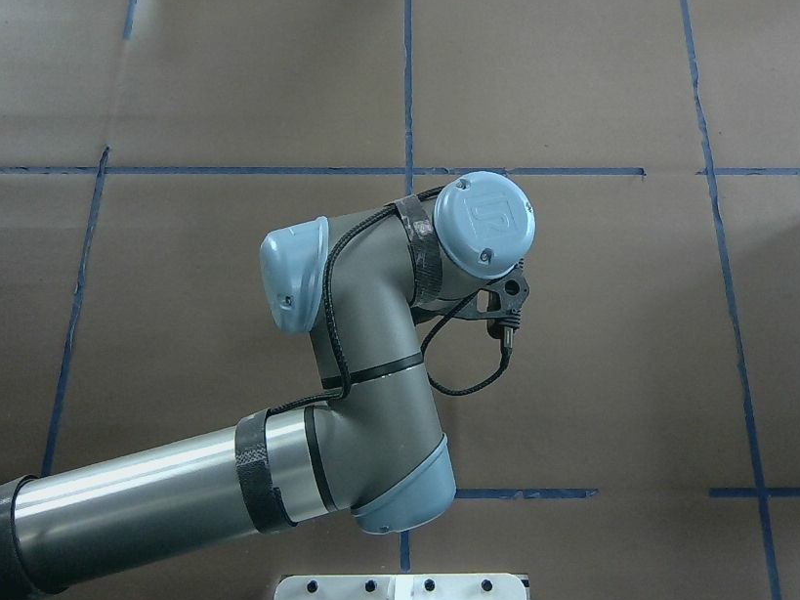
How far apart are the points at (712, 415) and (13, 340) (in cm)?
83.0
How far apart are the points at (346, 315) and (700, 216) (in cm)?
59.2
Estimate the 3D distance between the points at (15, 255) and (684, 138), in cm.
87.9
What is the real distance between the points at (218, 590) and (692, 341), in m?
0.602
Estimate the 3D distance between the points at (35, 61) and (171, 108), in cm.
20.9
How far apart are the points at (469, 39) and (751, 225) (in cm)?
45.8
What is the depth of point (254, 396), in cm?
79.4
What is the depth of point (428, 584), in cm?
70.8
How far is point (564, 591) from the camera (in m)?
0.724
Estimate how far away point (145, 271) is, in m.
0.849
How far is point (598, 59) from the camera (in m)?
0.972
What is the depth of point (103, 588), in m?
0.716
